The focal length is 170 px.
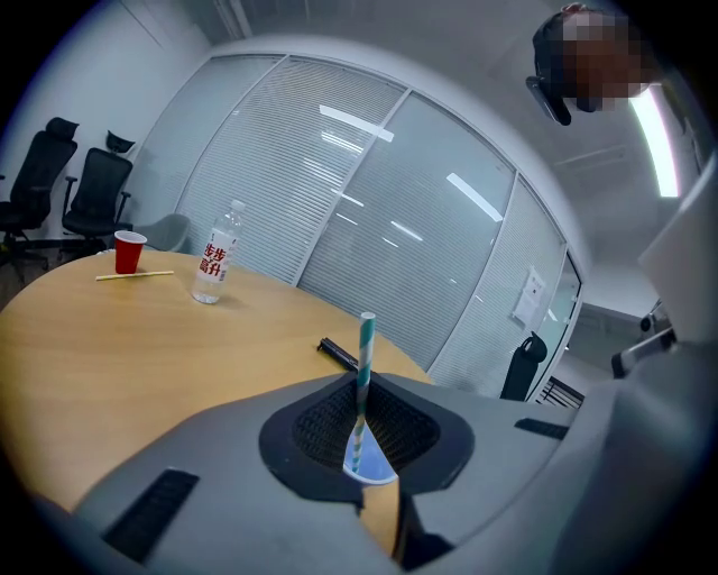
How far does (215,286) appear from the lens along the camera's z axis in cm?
30.2

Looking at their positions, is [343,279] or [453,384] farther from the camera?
[453,384]

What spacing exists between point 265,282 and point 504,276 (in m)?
1.568

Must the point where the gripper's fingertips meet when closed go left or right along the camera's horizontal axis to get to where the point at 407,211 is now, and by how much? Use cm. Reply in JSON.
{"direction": "right", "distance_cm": 28.7}

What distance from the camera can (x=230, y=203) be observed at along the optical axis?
0.833 m

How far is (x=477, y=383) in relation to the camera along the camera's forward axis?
1215mm

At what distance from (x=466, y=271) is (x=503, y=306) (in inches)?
19.75

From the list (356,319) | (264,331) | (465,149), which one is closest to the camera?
(264,331)

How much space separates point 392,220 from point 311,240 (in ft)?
1.582

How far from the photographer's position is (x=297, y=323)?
0.458 metres

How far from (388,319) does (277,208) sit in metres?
0.945

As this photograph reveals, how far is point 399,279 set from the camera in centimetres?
100.5

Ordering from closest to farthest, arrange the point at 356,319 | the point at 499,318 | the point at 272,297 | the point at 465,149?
the point at 272,297 → the point at 356,319 → the point at 465,149 → the point at 499,318

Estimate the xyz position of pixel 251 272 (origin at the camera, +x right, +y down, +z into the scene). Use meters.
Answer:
(-0.467, -0.078, 0.670)

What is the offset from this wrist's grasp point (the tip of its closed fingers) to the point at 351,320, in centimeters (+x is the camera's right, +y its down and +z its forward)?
(-3.9, 8.4, 64.5)

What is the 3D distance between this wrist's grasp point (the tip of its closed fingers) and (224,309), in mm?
379

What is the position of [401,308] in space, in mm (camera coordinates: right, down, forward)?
(265, 113, 1035)

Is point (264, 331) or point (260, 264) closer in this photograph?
point (264, 331)

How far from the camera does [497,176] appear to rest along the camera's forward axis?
943mm

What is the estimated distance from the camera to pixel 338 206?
905mm

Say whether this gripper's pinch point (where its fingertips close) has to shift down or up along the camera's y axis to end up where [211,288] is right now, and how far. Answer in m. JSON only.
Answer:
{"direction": "up", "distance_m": 0.058}

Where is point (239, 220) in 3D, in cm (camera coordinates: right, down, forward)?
(-24.8, -14.5, 29.7)

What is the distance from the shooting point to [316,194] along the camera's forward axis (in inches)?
34.65

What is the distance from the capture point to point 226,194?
820mm

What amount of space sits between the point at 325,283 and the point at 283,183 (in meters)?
0.649

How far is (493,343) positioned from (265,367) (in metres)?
1.597

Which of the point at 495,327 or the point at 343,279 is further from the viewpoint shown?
the point at 495,327
